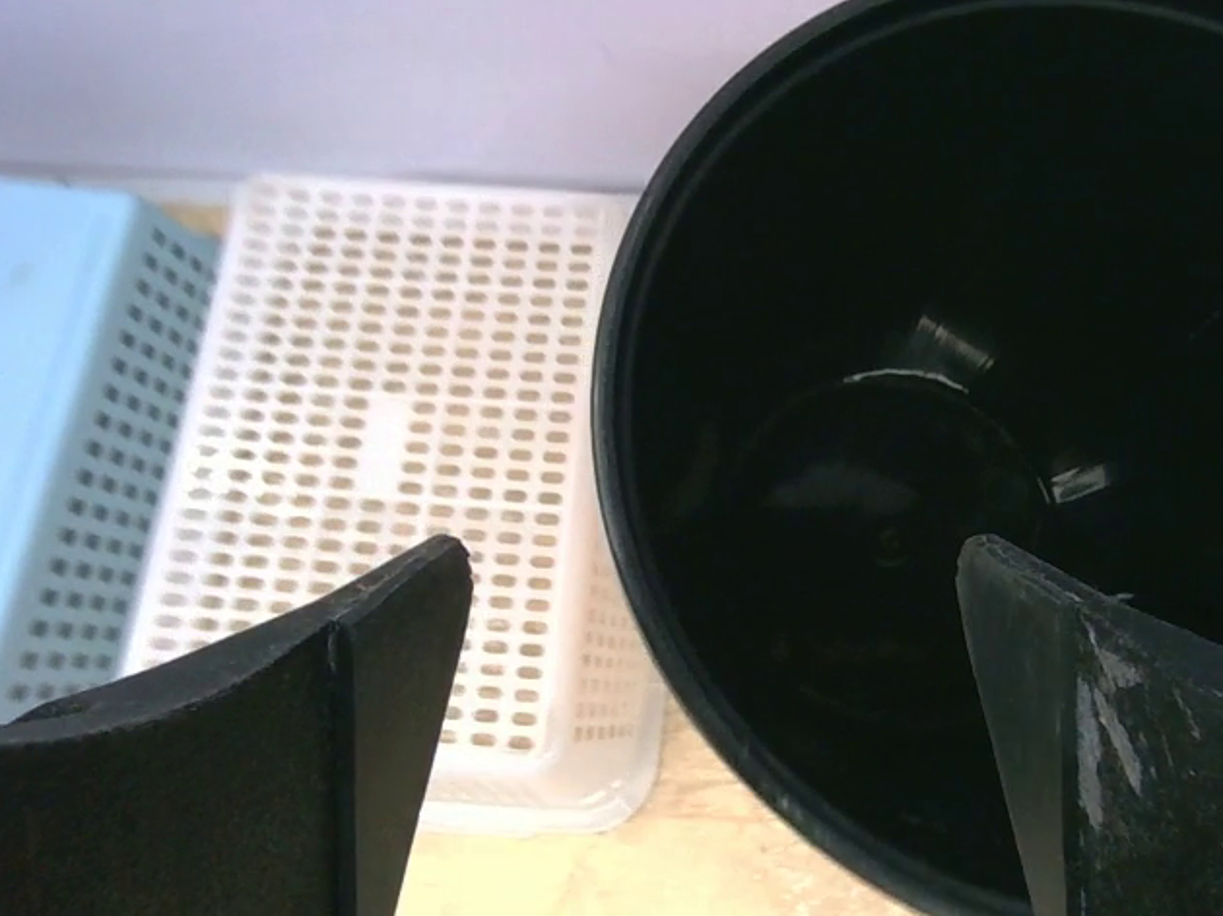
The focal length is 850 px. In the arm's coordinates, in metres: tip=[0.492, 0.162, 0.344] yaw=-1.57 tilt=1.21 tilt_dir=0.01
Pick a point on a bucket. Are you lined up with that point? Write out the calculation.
Bucket: pixel (1068, 284)
Where the gripper would land if lowered straight down: (724, 660)
Error right in the image ≈ 0.129 m
Error up in the image ≈ 0.130 m
Image right, in the arm's axes = (cos(yaw), sin(yaw)) = (cos(-1.57), sin(-1.57)) = (0.001, -1.000)
Image up, in the arm's axes = (-sin(yaw), cos(yaw)) = (1.000, 0.001)
Move = error right × image right + error up × image up = 0.129 × (0.001, -1.000) + 0.130 × (1.000, 0.001) = (0.130, -0.129) m
New position = tip + move = (0.492, 0.162) + (0.130, -0.129) = (0.622, 0.033) m
Distance to move = √(0.130² + (-0.129)²) = 0.183 m
Lined up (within 0.02 m)? 0.183 ≥ 0.02, so no
